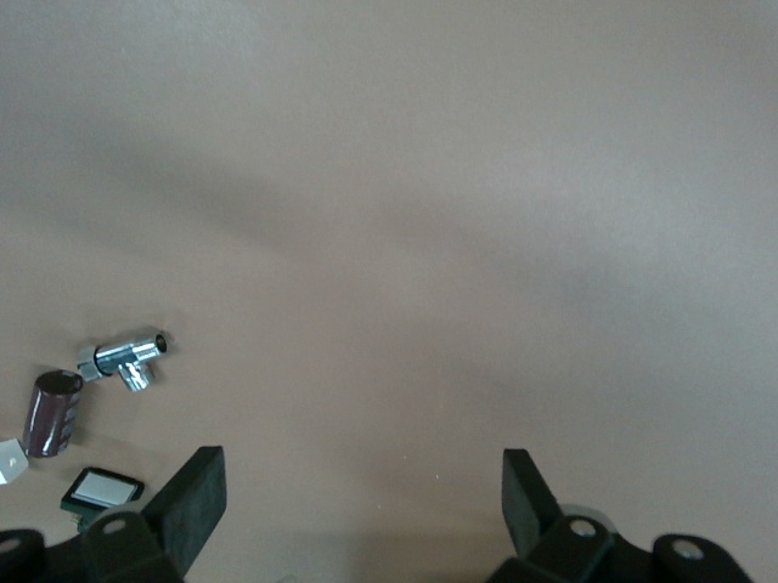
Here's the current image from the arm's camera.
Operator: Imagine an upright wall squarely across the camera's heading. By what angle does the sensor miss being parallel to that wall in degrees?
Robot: 70
